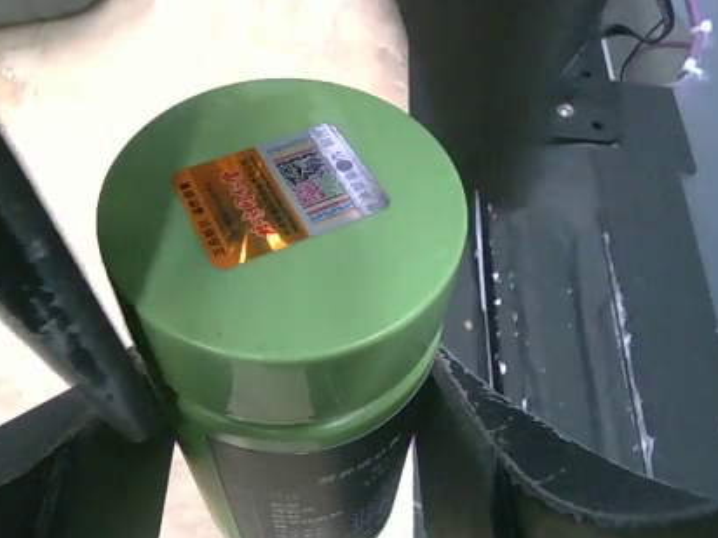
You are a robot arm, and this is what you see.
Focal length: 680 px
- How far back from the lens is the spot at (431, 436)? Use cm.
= 11.8
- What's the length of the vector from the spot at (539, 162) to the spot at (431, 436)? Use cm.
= 28.7
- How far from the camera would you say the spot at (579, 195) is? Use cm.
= 36.9
